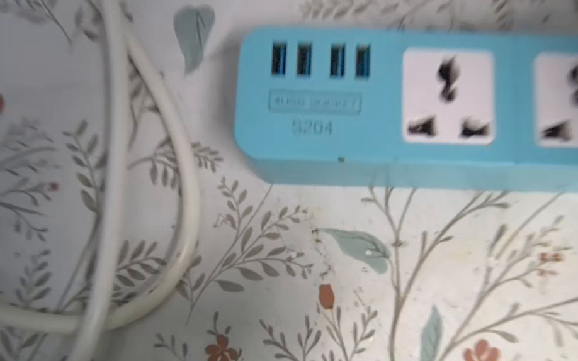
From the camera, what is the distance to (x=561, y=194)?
165 millimetres

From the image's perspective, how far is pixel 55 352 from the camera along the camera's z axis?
7.21 inches

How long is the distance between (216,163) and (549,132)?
13.4cm

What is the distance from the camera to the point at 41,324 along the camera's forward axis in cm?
17.8

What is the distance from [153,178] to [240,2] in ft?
0.277

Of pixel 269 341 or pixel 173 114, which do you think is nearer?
pixel 269 341

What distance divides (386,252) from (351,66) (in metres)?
0.070

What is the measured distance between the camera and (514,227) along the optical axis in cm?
16.5

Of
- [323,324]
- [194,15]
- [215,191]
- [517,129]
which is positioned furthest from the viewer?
[194,15]

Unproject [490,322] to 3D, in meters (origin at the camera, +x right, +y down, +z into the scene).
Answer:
(0.082, 0.054, 0.157)

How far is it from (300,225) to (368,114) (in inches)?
2.09

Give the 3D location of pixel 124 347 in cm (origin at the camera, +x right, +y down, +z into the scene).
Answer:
(-6.5, 6.4, 17.9)

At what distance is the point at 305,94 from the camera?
6.37 inches

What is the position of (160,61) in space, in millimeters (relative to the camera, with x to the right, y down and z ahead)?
(-54, -48, 210)

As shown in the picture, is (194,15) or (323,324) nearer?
(323,324)

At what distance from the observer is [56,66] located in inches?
8.49

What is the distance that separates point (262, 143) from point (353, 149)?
3.3cm

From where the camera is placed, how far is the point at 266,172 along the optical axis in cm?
17.3

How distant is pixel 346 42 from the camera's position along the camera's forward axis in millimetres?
164

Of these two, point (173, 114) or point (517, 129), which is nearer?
point (517, 129)

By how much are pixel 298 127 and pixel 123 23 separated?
0.104m

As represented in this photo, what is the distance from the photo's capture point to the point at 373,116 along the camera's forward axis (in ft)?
0.511

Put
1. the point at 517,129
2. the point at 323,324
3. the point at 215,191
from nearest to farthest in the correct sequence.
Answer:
the point at 517,129
the point at 323,324
the point at 215,191
